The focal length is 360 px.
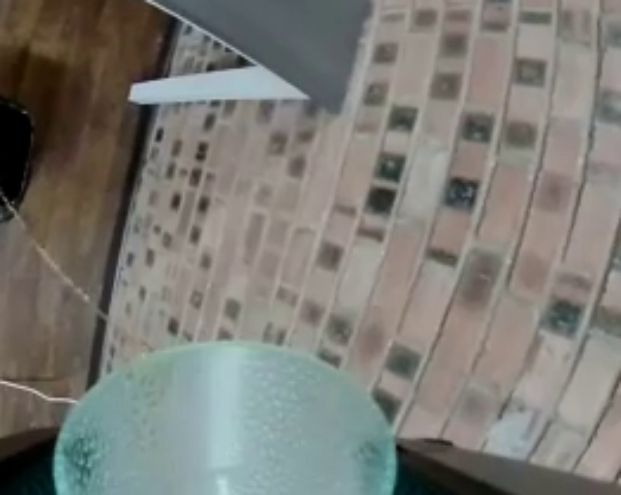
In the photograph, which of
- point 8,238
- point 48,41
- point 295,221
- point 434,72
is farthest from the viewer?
point 8,238

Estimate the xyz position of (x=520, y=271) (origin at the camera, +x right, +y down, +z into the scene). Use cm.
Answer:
(28.0, 3.0, 46.2)

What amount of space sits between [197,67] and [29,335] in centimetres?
102.0

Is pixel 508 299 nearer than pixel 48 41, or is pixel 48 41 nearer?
pixel 508 299

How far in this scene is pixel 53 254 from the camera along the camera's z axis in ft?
3.07

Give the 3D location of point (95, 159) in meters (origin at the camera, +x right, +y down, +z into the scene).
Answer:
(-0.658, -0.285, 0.967)

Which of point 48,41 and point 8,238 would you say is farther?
point 8,238

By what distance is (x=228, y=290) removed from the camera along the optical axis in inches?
29.72

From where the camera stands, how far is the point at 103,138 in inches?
38.09

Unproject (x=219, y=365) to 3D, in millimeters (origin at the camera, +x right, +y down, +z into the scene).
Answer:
(-25, 34, 95)

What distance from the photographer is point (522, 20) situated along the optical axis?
1.540 feet

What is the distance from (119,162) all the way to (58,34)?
1.441ft

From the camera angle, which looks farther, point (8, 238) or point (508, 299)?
point (8, 238)

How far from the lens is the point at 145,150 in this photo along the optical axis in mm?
1013

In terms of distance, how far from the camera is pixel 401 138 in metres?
0.57

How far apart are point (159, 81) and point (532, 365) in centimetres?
106.5

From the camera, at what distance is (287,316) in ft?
2.17

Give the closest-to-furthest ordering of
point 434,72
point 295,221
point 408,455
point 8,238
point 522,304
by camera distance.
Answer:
point 408,455 → point 522,304 → point 434,72 → point 295,221 → point 8,238

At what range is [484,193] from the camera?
19.54 inches

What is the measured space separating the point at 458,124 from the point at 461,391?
0.38 m

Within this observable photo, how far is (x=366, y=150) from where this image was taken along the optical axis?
60.4 cm

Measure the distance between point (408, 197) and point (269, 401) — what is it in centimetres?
50.3
